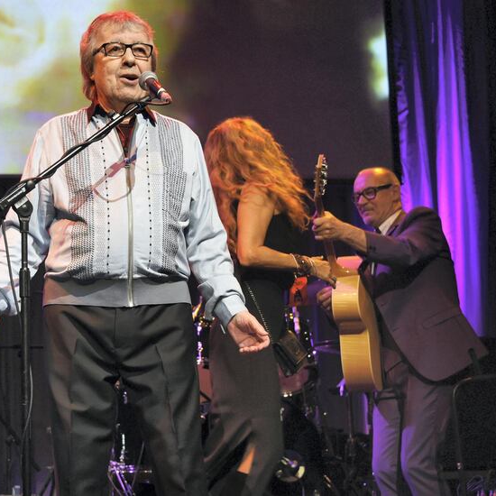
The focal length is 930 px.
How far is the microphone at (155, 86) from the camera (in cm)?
255.1
